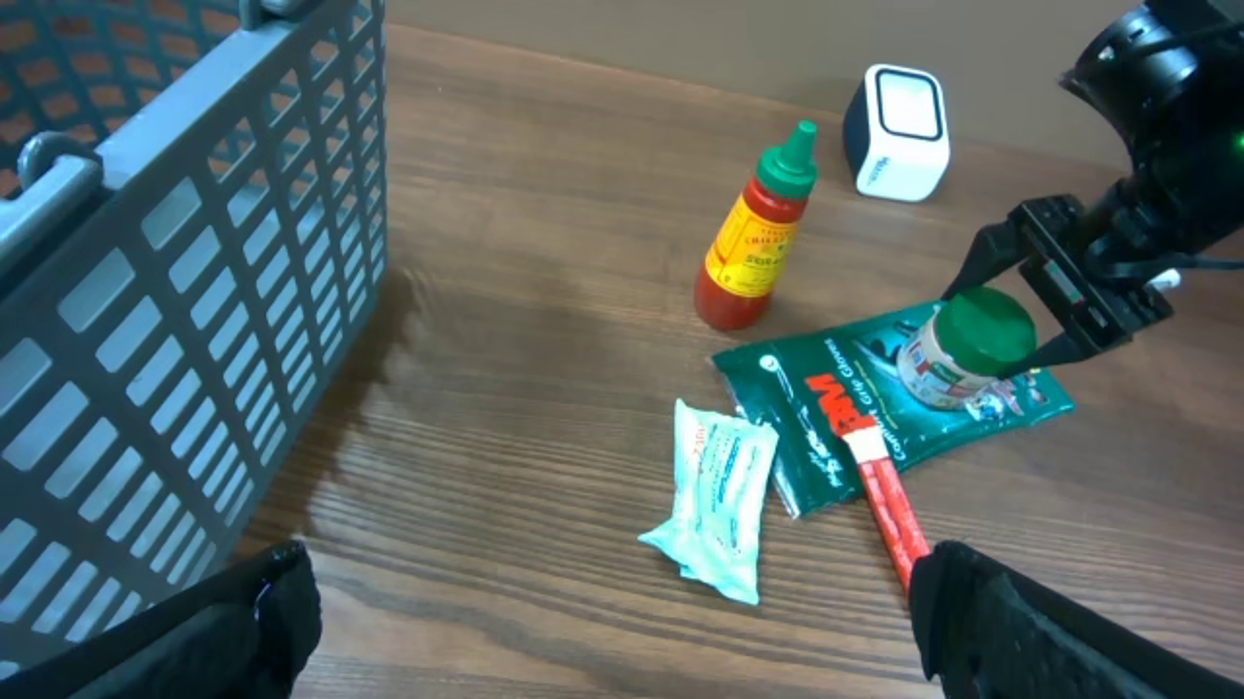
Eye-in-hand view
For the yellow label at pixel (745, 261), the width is 2.1 inches.
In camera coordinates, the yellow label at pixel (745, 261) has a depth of 18.4 inches.
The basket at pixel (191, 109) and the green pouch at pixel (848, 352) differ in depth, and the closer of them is the basket.
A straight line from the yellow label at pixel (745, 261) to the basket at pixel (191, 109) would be 14.0 inches long.
